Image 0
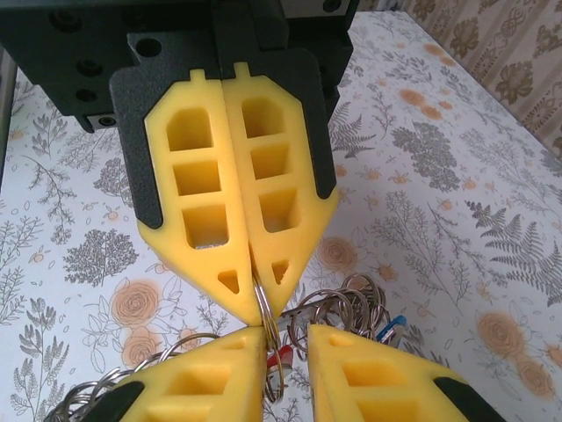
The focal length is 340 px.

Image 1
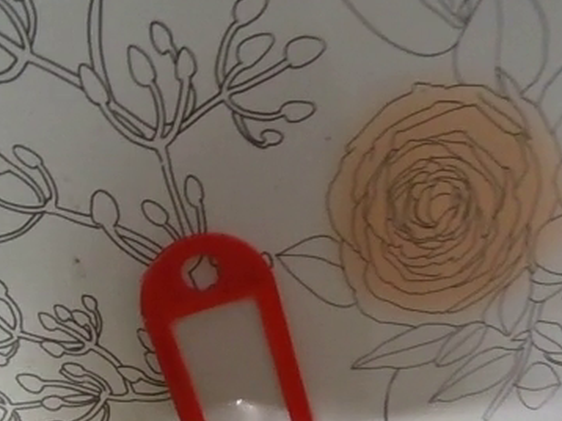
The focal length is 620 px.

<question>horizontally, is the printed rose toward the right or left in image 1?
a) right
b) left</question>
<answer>a</answer>
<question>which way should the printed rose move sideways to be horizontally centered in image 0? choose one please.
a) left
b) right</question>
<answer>b</answer>
